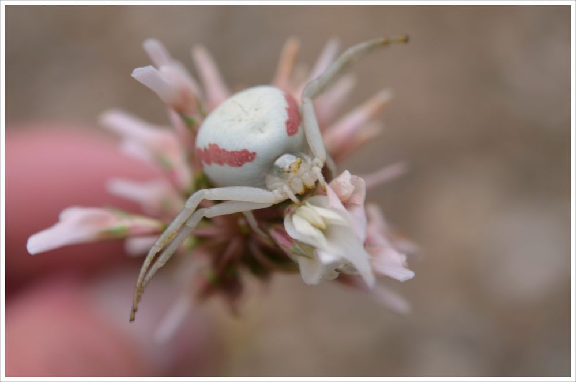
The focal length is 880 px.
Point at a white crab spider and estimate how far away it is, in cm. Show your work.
Location: (255, 156)
Opposite edges: (130, 319), (400, 36)
Apparent span = √((400 − 130)² + (319 − 36)²) = 391 px
Real span ≈ 2.3 cm
Depth = focal length × real span / apparent span = 880 × 2.3 / 391 = 5.2 cm
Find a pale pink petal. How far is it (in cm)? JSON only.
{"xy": [90, 228], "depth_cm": 5.9}
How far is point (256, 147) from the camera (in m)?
0.05
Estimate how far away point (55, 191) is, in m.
0.09
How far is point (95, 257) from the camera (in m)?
0.09
